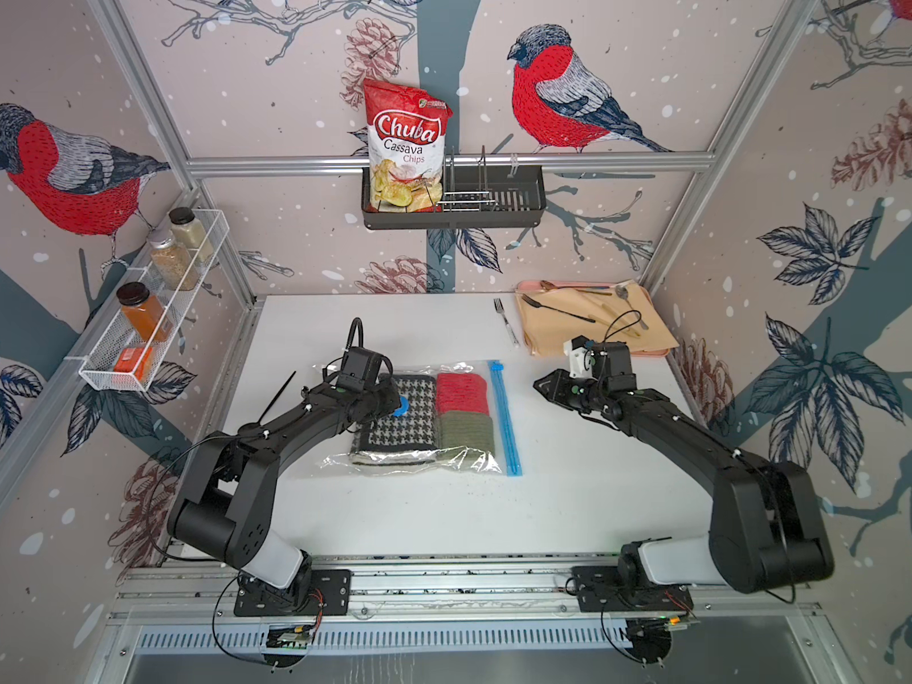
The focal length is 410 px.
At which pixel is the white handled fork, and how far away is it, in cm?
(514, 341), 111.4 cm
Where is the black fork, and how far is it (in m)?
(583, 318), 1.174 m
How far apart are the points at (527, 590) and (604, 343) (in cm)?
47.5
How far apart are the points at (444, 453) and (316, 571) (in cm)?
32.5
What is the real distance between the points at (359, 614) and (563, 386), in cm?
55.3
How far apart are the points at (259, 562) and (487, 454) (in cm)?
49.1
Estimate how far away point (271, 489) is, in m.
0.469
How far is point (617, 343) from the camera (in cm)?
73.2
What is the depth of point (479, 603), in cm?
73.5
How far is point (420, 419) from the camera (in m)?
0.927
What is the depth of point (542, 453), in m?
0.912
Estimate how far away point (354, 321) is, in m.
0.776
